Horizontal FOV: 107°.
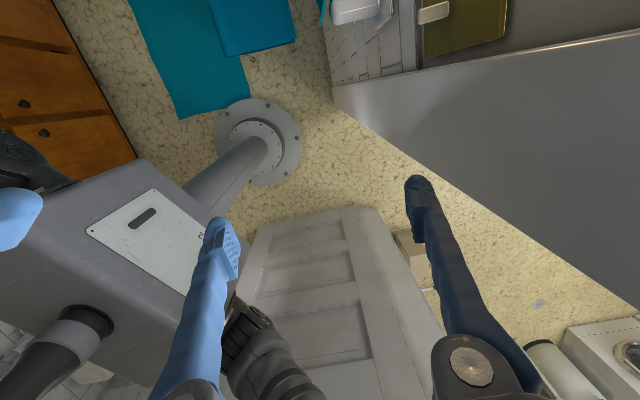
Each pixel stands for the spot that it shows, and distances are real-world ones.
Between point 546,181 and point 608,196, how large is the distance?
30mm

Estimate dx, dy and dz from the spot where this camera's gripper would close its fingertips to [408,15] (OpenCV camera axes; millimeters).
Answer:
(104, -226, 102)

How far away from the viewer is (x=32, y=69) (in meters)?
0.977

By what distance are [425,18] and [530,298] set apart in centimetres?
289.6

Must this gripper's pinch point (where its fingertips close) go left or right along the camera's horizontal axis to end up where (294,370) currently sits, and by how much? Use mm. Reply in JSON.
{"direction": "left", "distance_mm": 38}

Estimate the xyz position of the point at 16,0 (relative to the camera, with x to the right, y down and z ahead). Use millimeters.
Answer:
(-1235, -812, 972)

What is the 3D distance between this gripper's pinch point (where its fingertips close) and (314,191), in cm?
150.1

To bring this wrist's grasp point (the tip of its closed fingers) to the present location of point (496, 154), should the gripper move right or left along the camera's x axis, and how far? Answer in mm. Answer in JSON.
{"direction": "right", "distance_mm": 126}

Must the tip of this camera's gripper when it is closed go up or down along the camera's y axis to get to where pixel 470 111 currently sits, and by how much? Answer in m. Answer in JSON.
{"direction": "up", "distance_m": 0.080}

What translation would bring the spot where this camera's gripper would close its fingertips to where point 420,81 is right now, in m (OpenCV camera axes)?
(0.111, -0.140, 0.085)

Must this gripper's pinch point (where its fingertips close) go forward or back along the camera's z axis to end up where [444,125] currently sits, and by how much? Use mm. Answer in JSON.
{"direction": "forward", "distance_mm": 54}

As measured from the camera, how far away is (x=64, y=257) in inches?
11.69

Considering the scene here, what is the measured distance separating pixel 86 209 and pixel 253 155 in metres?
0.783

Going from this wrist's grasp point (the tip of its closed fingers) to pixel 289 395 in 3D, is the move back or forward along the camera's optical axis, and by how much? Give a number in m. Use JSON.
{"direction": "forward", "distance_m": 0.146}

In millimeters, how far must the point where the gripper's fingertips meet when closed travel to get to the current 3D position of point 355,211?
1476

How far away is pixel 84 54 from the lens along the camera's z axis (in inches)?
51.06

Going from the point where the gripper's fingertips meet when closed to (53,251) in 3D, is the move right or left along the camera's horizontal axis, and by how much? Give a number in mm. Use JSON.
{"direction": "left", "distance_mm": 325}

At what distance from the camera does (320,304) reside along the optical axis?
0.992 meters

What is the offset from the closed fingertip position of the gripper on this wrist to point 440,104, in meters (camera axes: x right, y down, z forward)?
(0.117, -0.103, 0.053)

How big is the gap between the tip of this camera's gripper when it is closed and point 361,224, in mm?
1401
